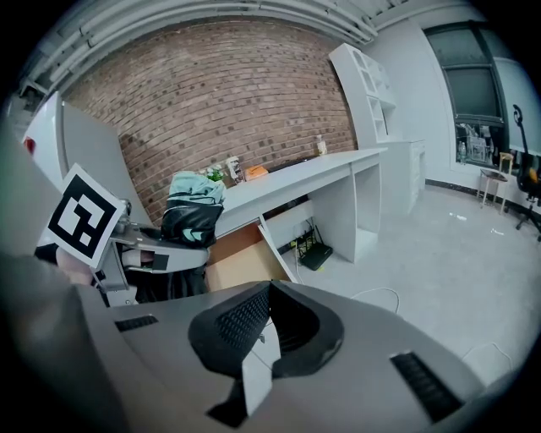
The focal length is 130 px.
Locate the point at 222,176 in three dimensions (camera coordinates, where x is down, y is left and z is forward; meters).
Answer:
(-0.270, 0.324, 0.799)

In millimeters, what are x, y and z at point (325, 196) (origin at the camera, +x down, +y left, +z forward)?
(-136, -362, 815)

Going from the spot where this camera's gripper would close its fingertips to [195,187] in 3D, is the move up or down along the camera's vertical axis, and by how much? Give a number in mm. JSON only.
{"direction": "up", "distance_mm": 91}

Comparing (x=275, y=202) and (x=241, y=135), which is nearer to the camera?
(x=275, y=202)

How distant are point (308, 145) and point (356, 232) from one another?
0.821 metres

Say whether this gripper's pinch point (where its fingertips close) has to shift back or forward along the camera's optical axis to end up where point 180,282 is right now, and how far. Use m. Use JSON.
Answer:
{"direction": "forward", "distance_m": 0.043}

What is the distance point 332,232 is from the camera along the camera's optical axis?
2.936 feet

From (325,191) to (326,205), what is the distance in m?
0.105

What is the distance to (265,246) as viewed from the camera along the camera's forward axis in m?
0.514

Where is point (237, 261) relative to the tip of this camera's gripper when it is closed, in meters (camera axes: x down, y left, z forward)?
(0.128, 0.130, 0.380)

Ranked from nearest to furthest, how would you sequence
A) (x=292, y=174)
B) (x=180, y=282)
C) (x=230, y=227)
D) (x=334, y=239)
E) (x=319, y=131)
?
(x=180, y=282) → (x=230, y=227) → (x=292, y=174) → (x=334, y=239) → (x=319, y=131)

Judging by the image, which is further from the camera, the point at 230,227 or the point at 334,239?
the point at 334,239

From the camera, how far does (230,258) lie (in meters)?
0.498

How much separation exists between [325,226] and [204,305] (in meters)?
1.005

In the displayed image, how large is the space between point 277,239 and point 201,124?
3.465ft

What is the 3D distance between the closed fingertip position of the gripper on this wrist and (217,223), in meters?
0.324

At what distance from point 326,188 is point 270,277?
2.088ft

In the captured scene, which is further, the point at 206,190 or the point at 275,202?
the point at 275,202

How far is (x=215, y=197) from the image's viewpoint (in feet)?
0.554

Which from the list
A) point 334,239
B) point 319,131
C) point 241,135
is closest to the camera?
point 241,135

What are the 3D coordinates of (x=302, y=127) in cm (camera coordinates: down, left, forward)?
(-77.4, -26.7, 95.3)

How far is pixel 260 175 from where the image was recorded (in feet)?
2.752

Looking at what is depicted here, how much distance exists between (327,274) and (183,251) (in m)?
0.922

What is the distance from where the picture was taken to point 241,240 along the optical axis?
18.93 inches

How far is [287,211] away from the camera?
3.106 ft

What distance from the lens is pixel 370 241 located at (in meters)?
0.826

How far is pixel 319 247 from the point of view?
1025 millimetres
